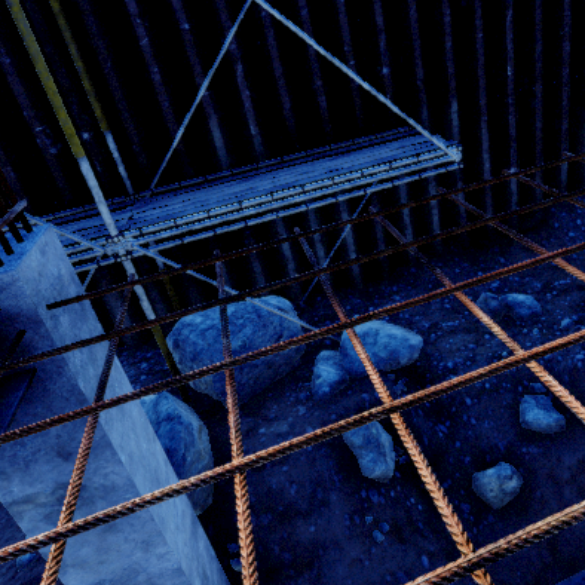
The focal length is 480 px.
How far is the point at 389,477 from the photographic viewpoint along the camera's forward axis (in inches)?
201

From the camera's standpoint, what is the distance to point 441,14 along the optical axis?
6069mm

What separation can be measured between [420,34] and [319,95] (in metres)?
1.69

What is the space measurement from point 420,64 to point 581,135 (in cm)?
335

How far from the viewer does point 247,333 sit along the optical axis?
5.89m

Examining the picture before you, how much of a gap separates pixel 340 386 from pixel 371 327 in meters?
0.88

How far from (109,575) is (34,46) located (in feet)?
13.5

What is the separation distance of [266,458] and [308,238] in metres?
6.20

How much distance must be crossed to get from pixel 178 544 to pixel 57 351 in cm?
199

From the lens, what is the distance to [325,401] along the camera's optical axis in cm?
566

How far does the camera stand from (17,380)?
249 cm

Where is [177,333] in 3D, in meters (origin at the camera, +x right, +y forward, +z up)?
(-1.34, 6.10, -0.46)

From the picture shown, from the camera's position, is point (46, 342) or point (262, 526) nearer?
point (46, 342)

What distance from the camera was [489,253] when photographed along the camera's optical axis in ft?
25.3

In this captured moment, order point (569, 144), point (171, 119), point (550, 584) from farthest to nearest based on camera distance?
point (569, 144) > point (171, 119) > point (550, 584)

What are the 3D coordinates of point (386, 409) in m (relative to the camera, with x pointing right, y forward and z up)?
(0.28, 1.36, -0.33)

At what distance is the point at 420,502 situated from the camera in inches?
206

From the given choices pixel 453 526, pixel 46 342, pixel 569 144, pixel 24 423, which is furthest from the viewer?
pixel 569 144

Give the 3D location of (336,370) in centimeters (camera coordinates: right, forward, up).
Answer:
(56, 583, -92)

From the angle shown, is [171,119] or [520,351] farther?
[171,119]

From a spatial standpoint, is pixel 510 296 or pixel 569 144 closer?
pixel 510 296

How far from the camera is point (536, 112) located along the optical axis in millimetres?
6954

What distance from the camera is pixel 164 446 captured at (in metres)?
4.90
